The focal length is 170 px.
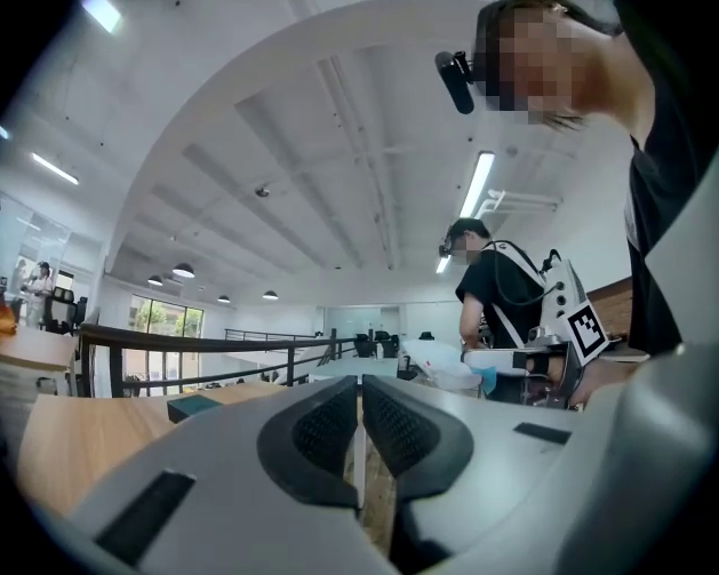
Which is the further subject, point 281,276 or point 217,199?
point 281,276

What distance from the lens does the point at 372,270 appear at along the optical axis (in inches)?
267.90

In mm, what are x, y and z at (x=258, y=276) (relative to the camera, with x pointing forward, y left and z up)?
(7192, 4573, 525)

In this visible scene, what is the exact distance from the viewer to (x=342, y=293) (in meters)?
6.867

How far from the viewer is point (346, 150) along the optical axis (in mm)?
2087

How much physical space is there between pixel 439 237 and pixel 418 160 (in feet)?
8.327

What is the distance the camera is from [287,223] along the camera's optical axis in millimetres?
4256

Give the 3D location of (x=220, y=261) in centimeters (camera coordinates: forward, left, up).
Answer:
(534.1, 516.1, 98.1)

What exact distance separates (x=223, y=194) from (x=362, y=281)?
17.343 feet

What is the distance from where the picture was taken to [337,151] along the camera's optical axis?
91.58 inches

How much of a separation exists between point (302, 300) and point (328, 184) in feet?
16.734

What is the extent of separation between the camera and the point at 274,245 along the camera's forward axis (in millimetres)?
5221

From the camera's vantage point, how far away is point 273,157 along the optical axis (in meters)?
2.170

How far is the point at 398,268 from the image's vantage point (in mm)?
6564

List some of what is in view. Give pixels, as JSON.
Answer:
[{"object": "teal lid", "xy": [197, 401]}]

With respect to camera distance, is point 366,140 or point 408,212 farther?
point 408,212

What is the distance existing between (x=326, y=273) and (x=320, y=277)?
0.285 metres

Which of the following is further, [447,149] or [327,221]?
[327,221]
